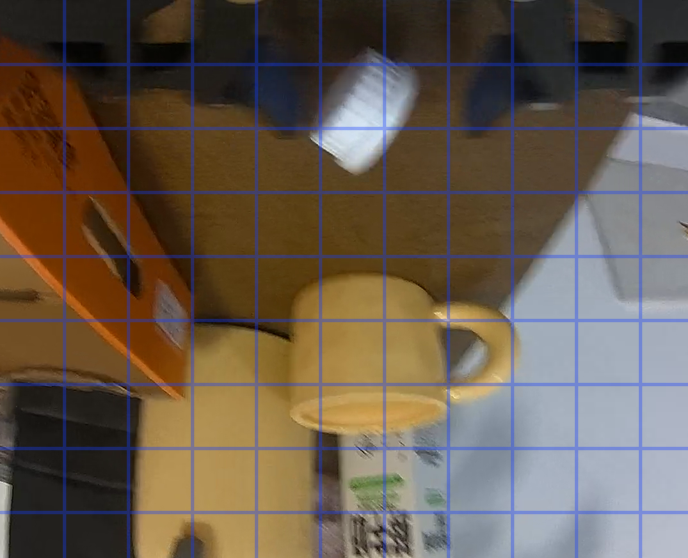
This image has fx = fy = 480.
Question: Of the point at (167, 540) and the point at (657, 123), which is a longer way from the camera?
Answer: point at (657, 123)

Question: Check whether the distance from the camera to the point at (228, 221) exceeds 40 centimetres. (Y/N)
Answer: N

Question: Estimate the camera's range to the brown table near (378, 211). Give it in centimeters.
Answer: 23.3

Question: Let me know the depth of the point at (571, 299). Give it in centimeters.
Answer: 67.9

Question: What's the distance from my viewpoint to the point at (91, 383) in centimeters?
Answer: 27.8

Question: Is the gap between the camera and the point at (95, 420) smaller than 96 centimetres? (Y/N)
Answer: Y

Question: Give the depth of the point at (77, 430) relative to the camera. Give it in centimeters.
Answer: 42.2

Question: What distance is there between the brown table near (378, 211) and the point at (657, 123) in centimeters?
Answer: 107.2

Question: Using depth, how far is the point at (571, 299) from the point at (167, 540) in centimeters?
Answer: 63.9

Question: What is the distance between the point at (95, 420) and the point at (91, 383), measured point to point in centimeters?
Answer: 19.3

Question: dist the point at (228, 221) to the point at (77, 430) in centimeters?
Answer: 34.1

